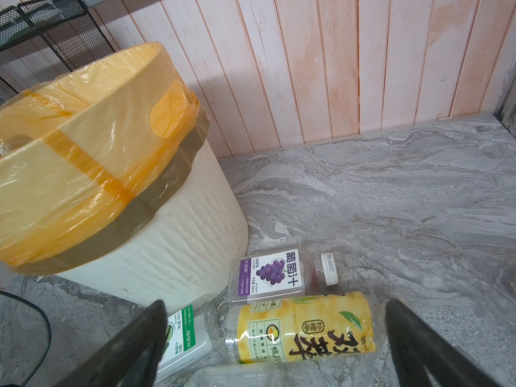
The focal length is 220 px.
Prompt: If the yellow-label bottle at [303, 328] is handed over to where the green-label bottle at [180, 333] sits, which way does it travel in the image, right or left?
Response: left

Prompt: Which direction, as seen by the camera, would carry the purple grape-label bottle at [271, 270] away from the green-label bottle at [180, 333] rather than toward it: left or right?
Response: right

